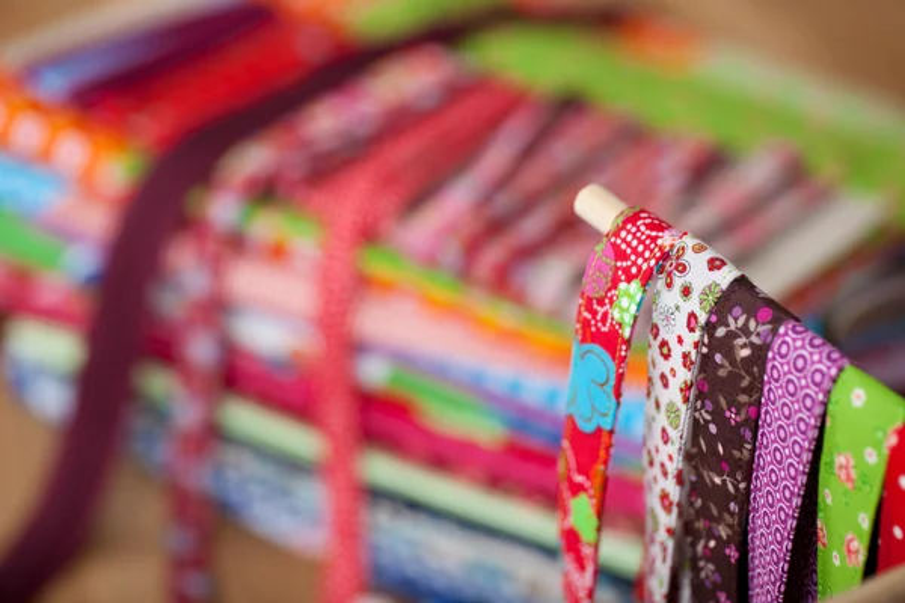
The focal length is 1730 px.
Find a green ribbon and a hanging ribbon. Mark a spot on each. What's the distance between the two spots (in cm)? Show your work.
Green ribbon: at (851, 475), depth ≈ 46.7 cm
Hanging ribbon: at (673, 392), depth ≈ 49.9 cm
Difference in the image plane ≈ 4.9 cm
Depth difference = 49.9 - 46.7 = 3.2 cm
Total distance = √(difference in the image plane² + depth difference²) = √(4.9² + 3.2²) = 5.9 cm
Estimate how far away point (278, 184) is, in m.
0.763
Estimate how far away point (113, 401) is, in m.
0.769
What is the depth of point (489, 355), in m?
0.706
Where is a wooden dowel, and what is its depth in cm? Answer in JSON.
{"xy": [598, 207], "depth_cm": 51.5}
